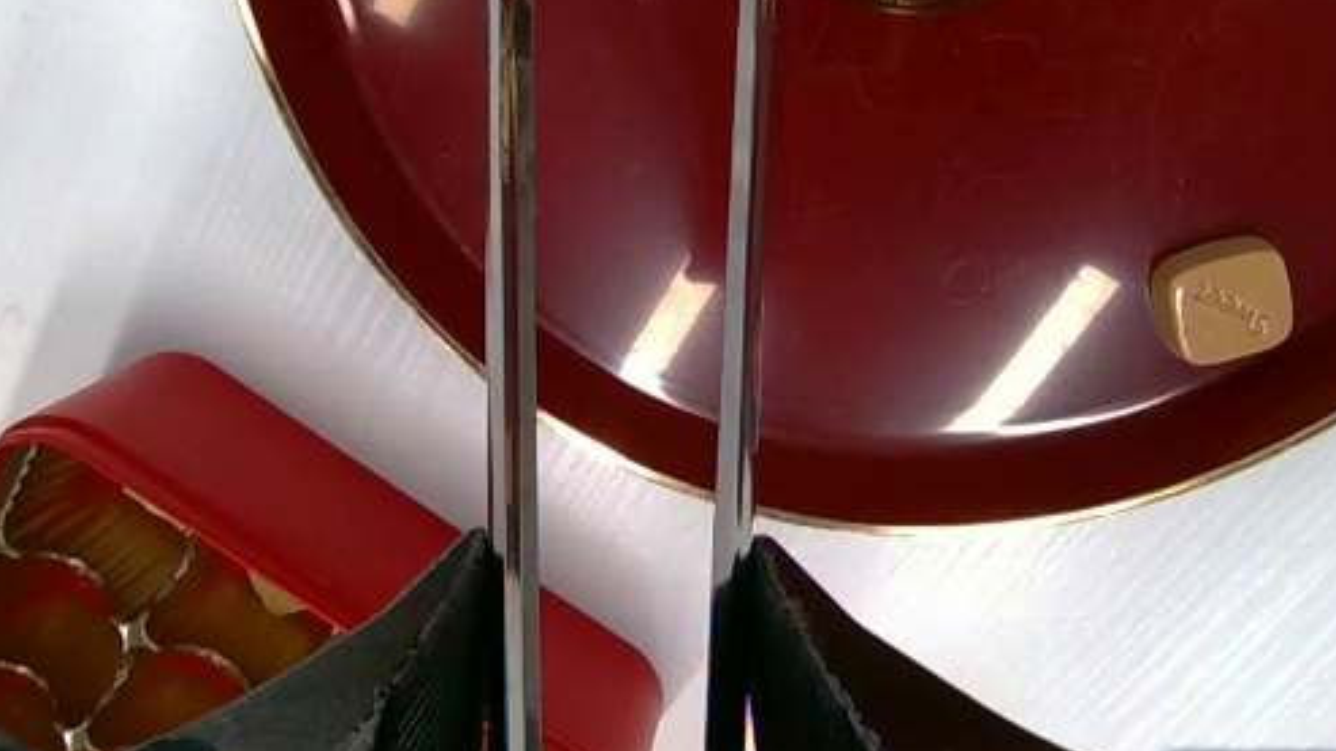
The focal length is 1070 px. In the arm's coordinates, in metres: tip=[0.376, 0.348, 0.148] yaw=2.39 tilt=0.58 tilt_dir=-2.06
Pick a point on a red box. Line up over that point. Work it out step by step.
Red box: at (88, 619)
Going straight down, the gripper lands at: (708, 336)
Error right in the picture ≈ -0.168 m
Error up in the picture ≈ -0.083 m
Picture right, in the arm's axes = (cos(yaw), sin(yaw)) = (cos(2.39), sin(2.39)) = (-0.731, 0.683)
Picture up, in the arm's axes = (-sin(yaw), cos(yaw)) = (-0.683, -0.731)
Move = error right × picture right + error up × picture up = -0.168 × (-0.731, 0.683) + (-0.083) × (-0.683, -0.731) = (0.179, -0.054) m
Target = tip + move = (0.376, 0.348) + (0.179, -0.054) = (0.555, 0.294) m
Distance to move = √(0.179² + (-0.054)²) = 0.187 m
Already lined up (within 0.02 m)? 0.187 ≥ 0.02, so no
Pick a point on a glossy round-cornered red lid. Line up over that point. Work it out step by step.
Glossy round-cornered red lid: at (1077, 50)
Going straight down, the gripper lands at: (708, 336)
Error right in the picture ≈ 0.079 m
Error up in the picture ≈ 0.068 m
Picture right, in the arm's axes = (cos(yaw), sin(yaw)) = (cos(2.39), sin(2.39)) = (-0.731, 0.683)
Picture up, in the arm's axes = (-sin(yaw), cos(yaw)) = (-0.683, -0.731)
Move = error right × picture right + error up × picture up = 0.079 × (-0.731, 0.683) + 0.068 × (-0.683, -0.731) = (-0.104, 0.004) m
Target = tip + move = (0.376, 0.348) + (-0.104, 0.004) = (0.272, 0.352) m
Distance to move = √((-0.104)² + 0.004²) = 0.104 m
Already lined up (within 0.02 m)? 0.104 ≥ 0.02, so no
